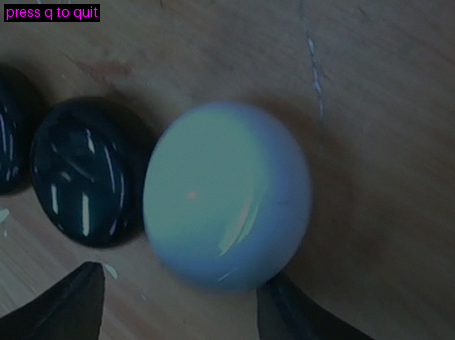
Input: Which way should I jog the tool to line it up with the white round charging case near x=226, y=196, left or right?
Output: right
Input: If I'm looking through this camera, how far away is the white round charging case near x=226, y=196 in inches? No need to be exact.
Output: 5
